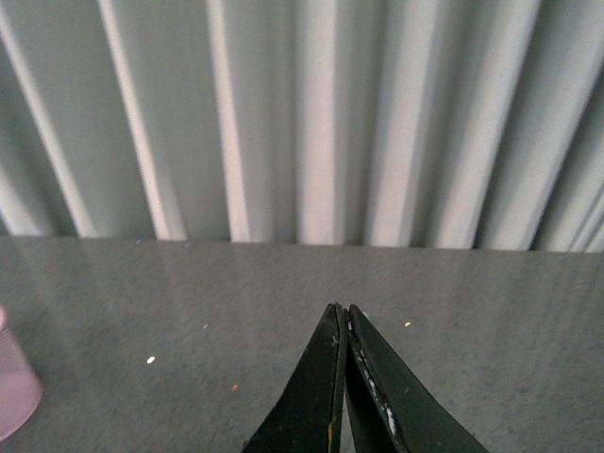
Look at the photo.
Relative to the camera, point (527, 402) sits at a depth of 35.9cm.
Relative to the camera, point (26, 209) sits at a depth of 60.3cm.
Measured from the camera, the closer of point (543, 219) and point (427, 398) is point (427, 398).
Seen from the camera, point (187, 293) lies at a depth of 50.9cm.
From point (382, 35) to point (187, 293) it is 42.2cm.
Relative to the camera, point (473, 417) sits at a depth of 34.8cm.
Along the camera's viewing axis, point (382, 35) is 47.3cm out.
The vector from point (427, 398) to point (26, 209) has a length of 71.5cm.
